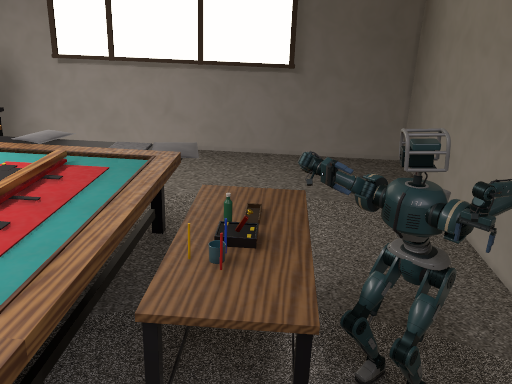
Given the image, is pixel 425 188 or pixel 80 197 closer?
pixel 425 188

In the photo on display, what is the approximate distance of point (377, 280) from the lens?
2.326 m

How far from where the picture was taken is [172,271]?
2064mm

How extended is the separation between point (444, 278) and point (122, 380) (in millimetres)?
1736

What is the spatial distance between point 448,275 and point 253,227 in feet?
3.148

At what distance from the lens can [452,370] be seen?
8.752 ft

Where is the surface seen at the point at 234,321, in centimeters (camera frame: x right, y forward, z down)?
(-8.1, 174.7, 48.6)

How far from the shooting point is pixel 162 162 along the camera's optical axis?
3.308 m

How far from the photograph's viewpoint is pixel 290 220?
2.647 meters

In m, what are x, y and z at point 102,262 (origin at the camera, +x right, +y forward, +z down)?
(-0.688, 2.085, 0.316)

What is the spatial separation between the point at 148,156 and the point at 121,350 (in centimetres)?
137.8

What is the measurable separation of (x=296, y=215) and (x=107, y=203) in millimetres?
1062

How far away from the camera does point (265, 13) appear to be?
6176 mm

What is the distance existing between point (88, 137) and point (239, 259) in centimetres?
554.8

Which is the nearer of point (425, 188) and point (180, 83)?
point (425, 188)

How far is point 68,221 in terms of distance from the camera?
7.744 feet

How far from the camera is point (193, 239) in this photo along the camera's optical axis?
237.2cm

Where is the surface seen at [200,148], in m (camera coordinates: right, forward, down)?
(-0.832, 6.981, -0.652)

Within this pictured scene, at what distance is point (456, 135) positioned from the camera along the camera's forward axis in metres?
4.752

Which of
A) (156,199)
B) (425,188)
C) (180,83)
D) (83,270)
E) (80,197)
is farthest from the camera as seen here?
(180,83)

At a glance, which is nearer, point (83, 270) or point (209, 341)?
point (83, 270)

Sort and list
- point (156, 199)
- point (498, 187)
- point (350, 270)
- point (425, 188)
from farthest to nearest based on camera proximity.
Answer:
1. point (156, 199)
2. point (350, 270)
3. point (425, 188)
4. point (498, 187)

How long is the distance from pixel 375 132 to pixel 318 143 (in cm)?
83.0
